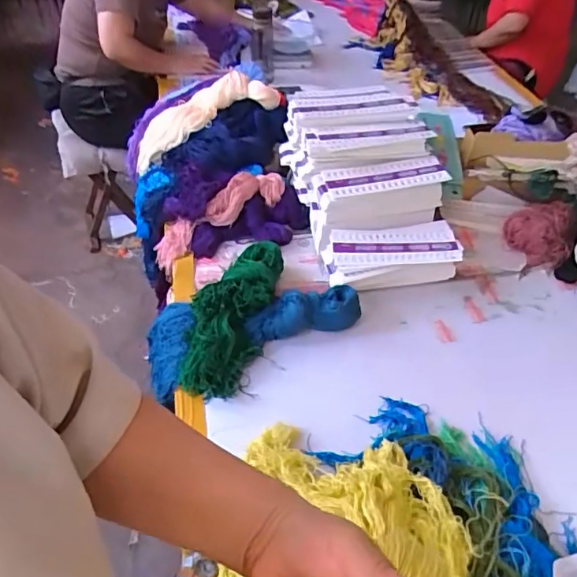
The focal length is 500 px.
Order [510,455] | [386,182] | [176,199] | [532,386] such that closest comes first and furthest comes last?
[510,455] < [532,386] < [386,182] < [176,199]

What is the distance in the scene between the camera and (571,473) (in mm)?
735

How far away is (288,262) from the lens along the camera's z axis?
1.07 m

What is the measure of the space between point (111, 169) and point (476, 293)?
1.39 m

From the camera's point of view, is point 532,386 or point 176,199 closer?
point 532,386

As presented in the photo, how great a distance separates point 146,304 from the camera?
1906 mm

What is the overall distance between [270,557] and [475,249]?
3.118 ft

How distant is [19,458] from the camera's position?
22.2 centimetres

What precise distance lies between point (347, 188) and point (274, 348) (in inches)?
14.01

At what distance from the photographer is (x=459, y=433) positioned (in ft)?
2.52

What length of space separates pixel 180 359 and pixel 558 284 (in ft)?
2.58

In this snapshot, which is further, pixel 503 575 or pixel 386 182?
pixel 386 182

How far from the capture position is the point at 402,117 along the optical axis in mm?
1177

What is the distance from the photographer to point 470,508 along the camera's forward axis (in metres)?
0.65

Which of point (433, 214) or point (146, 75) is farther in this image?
point (146, 75)

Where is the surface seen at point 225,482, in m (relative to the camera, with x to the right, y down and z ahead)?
(-0.042, 0.130, 0.332)

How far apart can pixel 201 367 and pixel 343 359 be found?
0.25 m

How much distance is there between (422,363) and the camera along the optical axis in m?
0.89

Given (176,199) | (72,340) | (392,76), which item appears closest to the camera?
(72,340)

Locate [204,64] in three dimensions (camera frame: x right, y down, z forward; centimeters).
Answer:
(-28.1, -75.3, 174.5)

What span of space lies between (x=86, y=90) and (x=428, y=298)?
4.720 ft

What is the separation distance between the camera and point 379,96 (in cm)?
118.2

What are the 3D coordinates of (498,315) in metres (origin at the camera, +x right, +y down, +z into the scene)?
(0.415, 0.054, 0.977)
